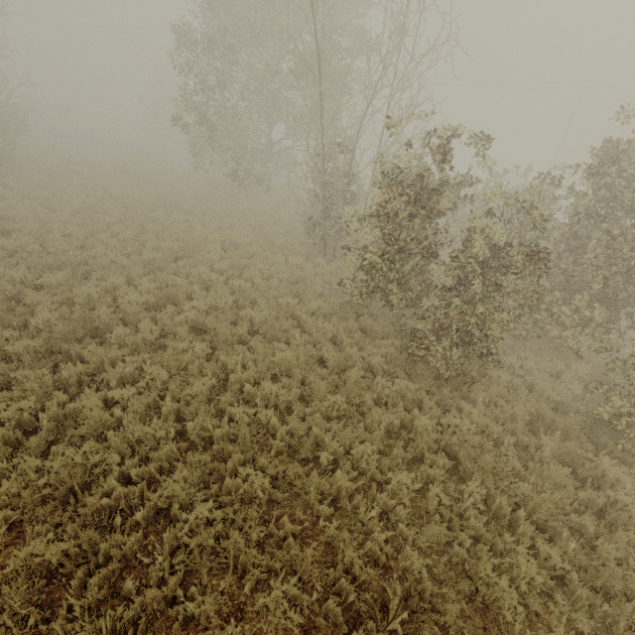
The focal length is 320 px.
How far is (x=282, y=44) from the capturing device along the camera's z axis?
1816 cm

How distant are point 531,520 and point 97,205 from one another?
61.8ft

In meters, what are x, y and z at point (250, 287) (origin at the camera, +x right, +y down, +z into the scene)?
(-2.07, -0.94, 9.84)

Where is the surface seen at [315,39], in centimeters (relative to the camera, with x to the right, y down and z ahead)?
(-8, -851, 971)

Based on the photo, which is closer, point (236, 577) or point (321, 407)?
point (236, 577)

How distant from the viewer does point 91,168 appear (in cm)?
2072

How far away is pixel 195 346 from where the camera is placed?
7.18 meters

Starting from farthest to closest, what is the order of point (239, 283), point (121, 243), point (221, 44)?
point (221, 44) → point (121, 243) → point (239, 283)

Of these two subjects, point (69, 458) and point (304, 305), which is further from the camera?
point (304, 305)

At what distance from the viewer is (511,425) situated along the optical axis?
22.0 ft

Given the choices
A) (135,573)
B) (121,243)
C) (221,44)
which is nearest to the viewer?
(135,573)

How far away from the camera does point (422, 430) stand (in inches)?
247

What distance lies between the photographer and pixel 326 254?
45.9 ft

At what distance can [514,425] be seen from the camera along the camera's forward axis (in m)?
6.64

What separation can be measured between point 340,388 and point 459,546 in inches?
128

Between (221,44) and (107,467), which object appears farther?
(221,44)

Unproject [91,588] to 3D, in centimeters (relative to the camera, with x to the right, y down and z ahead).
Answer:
(-261, 314, 368)

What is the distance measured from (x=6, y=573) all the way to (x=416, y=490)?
5.58 m

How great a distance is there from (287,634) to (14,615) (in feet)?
9.57

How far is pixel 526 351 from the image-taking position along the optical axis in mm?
9258

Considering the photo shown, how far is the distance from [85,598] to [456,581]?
4.58m

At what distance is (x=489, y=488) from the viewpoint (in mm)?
5406
